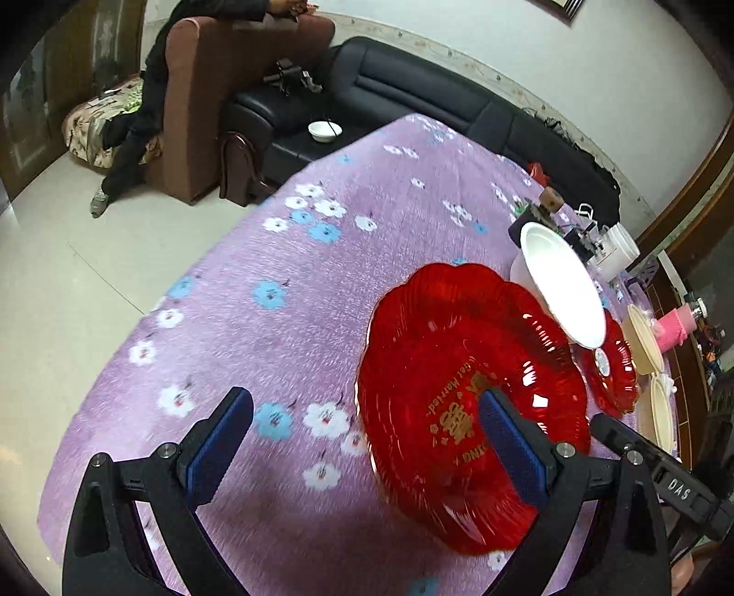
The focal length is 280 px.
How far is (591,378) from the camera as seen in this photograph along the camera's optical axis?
0.26m

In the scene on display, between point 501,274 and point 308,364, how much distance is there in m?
0.24

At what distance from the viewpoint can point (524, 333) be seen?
0.668ft

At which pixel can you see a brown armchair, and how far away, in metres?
[202,92], 0.699 metres

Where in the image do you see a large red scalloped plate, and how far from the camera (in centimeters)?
(463, 390), 19.1 centimeters

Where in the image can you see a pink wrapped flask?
(672,330)

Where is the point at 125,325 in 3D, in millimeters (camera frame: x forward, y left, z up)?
(780, 916, -65)

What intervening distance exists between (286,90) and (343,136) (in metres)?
0.35

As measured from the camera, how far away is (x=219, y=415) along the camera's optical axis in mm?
86

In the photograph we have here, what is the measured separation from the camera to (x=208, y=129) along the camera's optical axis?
888 mm

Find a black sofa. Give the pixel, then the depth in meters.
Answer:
(413, 92), 1.069 meters

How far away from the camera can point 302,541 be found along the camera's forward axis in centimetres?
11.2

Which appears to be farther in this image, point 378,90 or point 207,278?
point 378,90

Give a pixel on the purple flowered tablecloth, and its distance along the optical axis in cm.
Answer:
(321,257), 21.3 cm

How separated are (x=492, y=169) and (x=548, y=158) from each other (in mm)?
1026

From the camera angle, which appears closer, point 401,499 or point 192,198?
point 401,499

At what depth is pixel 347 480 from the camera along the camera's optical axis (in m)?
0.14

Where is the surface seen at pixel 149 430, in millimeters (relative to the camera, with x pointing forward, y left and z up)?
(111, 120, -68)

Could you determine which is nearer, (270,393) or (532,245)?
(270,393)

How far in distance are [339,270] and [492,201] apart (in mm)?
318

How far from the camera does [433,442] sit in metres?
0.16

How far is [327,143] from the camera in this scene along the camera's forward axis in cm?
98.7
